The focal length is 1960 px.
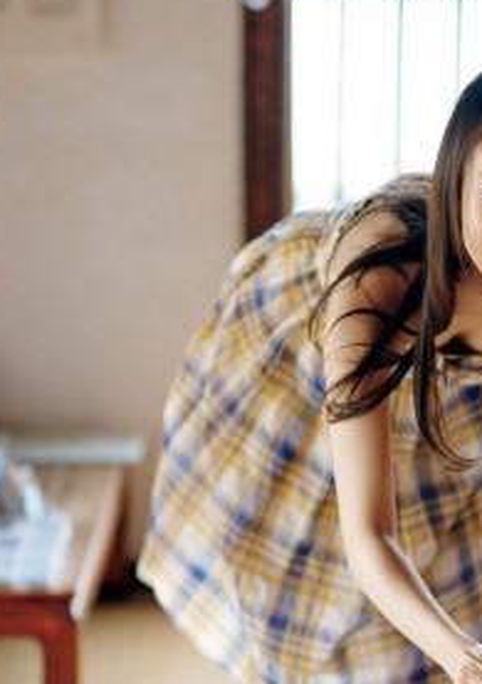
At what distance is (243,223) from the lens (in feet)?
13.8

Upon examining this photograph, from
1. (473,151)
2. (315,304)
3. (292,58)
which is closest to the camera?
(473,151)

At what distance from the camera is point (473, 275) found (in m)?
2.06

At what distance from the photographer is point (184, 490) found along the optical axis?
2.59 m

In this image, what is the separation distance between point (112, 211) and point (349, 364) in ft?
7.17

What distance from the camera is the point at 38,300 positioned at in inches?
168

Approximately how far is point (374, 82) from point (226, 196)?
0.44 meters

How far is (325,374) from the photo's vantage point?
2302mm

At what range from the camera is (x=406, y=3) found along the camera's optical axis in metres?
4.23

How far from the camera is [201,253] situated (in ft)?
13.9

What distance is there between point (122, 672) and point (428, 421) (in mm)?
1765

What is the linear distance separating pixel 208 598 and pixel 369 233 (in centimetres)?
66

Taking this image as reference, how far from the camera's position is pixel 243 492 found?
8.21ft

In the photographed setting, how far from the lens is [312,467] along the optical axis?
97.1 inches

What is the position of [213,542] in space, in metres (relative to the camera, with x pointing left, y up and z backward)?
(0.04, -0.26, -2.55)

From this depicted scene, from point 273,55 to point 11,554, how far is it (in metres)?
1.34

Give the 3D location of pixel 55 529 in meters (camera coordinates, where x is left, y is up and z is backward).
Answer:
(0.33, -0.33, -3.49)

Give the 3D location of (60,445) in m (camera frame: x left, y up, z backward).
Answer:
(0.37, -0.22, -4.08)

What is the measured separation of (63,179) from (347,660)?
1.97 meters

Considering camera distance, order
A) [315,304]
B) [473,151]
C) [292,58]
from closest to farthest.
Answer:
1. [473,151]
2. [315,304]
3. [292,58]

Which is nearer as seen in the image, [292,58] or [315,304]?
[315,304]

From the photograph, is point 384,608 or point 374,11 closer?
point 384,608

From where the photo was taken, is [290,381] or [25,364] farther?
[25,364]
